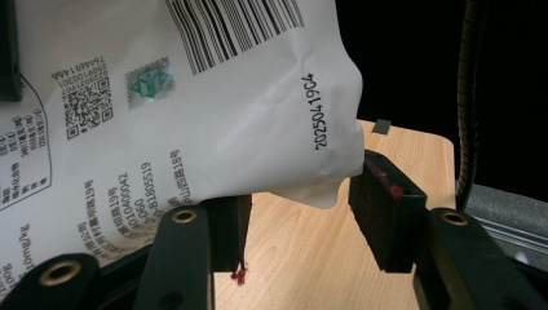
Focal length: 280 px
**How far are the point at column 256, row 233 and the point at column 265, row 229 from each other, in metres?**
It's about 0.009 m.

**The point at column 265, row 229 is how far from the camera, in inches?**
I'd say 9.8 in.

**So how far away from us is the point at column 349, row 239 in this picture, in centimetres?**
About 23.8 cm.

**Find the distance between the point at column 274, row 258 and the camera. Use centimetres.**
Roughly 22.2 cm from the viewpoint.

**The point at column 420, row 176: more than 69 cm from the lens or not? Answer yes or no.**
no

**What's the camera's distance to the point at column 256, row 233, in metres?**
0.244 m, roughly.

